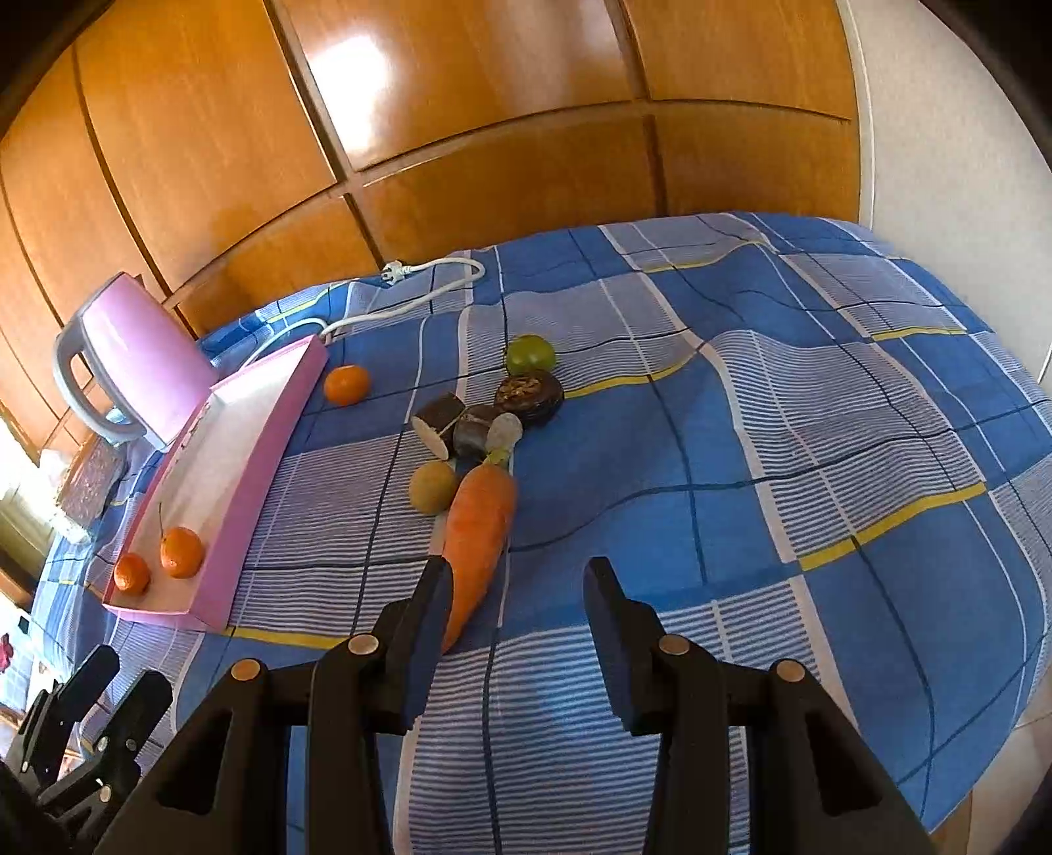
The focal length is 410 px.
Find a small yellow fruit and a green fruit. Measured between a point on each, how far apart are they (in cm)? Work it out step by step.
Small yellow fruit: pixel (432, 485), depth ~ 20.8 cm
Green fruit: pixel (527, 351), depth ~ 25.9 cm
Offset across the image ~ 9.8 cm
Depth offset = 25.9 - 20.8 = 5.1 cm
Distance = sqrt(offset across the image**2 + depth offset**2) = sqrt(9.8**2 + 5.1**2) = 11.0 cm
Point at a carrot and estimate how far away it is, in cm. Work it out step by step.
Position in the image: (484, 503)
Edges: (445, 542), (498, 559)
Size in pixels = sqrt((498 - 445)**2 + (559 - 542)**2) = 56 px
Real size ~ 2.5 cm
Distance = focal length * real size / size in pixels = 410 * 2.5 / 56 = 18.3 cm
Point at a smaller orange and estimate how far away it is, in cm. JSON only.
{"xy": [348, 381], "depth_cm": 30.2}
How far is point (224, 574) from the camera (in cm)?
19.7
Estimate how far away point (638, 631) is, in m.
0.081
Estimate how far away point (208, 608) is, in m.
0.176
